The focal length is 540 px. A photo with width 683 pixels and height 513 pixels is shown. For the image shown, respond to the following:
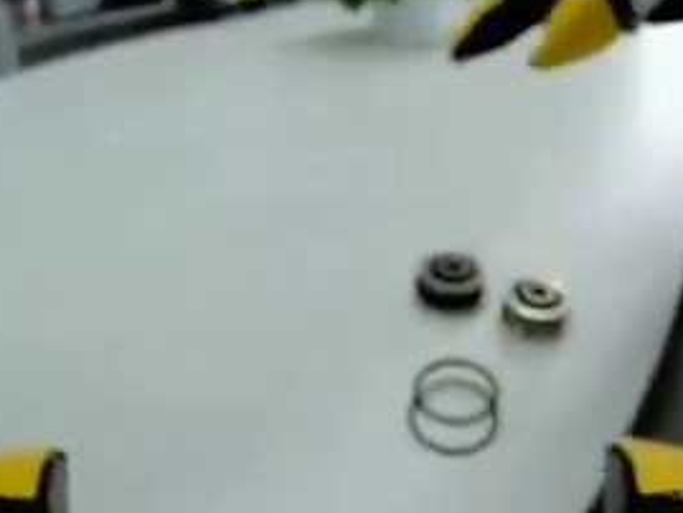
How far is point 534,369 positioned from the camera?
0.28 meters

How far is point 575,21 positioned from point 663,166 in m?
0.37

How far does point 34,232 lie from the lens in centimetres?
40.7

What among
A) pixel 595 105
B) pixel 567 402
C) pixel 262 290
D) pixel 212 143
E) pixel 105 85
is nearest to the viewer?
pixel 567 402

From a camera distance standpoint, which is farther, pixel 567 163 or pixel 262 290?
pixel 567 163

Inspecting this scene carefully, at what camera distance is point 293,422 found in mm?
255

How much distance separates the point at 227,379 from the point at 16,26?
2206 mm

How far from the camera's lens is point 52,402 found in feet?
0.84

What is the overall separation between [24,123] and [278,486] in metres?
0.67

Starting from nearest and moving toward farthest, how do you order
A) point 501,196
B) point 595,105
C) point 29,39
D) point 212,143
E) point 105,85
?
point 501,196, point 212,143, point 595,105, point 105,85, point 29,39

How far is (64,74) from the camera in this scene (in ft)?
2.92

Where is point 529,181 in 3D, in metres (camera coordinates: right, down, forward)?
(0.171, -0.066, 0.467)

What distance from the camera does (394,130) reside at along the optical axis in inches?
22.66

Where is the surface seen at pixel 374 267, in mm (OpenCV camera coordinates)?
(22, 8, 364)

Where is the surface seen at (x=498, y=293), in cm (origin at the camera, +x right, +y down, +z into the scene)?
(10.1, 2.5, 33.6)

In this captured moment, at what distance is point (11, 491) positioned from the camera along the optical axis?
0.08m

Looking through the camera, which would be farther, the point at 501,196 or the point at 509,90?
the point at 509,90

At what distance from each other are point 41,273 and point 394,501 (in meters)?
0.30

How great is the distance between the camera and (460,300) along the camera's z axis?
12.36 inches

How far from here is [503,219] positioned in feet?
1.35

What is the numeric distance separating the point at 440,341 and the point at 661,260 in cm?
19.7

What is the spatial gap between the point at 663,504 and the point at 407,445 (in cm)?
16.9

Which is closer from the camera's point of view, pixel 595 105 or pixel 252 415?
pixel 252 415
